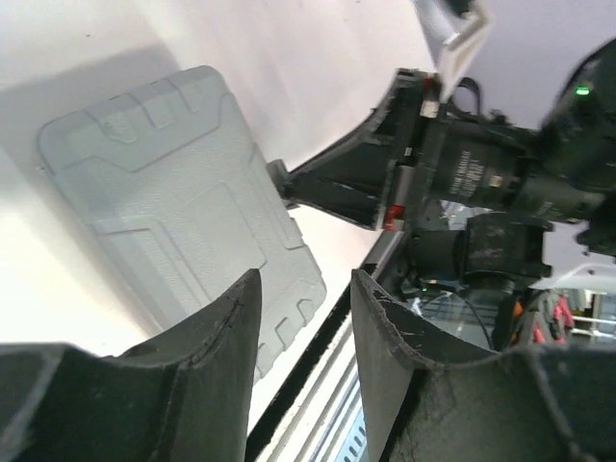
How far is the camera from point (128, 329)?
0.235 metres

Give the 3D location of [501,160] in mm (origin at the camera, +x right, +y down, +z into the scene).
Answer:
(118, -44, 229)

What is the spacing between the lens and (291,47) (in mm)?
343

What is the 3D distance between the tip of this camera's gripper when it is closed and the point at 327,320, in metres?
0.236

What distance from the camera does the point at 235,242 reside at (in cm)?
23.9

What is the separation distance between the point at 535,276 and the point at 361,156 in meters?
0.236

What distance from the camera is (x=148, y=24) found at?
24.9 cm

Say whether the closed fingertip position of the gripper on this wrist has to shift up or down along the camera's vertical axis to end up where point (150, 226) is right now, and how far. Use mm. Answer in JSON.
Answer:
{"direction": "up", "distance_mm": 21}

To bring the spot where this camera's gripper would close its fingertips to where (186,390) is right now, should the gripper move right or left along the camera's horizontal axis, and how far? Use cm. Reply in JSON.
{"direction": "left", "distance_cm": 1.8}

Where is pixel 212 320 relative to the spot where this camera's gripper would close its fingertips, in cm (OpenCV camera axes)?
(-2.2, 0.4, -5.6)

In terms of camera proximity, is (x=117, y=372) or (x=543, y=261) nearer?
(x=117, y=372)

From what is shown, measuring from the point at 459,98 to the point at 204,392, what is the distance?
65.6cm

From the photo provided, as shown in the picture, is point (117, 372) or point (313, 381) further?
point (313, 381)

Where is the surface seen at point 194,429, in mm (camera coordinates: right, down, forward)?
(-20, 35, 65)

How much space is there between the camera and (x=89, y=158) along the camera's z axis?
18.0 cm

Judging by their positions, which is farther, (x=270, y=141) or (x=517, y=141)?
(x=270, y=141)

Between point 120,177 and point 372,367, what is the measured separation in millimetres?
159

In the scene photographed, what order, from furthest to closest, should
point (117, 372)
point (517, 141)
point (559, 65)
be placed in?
point (559, 65) → point (517, 141) → point (117, 372)

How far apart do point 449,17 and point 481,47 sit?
1.436ft

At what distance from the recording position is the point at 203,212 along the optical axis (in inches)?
8.78

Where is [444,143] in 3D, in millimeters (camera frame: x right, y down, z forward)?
(82, -54, 229)

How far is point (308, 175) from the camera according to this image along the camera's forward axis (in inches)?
10.47

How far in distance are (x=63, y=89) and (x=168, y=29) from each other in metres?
0.088

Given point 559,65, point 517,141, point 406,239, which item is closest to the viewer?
point 517,141

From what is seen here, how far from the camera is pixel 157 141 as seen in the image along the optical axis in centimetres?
20.4

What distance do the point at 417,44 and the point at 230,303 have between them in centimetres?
52.3

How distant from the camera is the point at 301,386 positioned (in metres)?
0.343
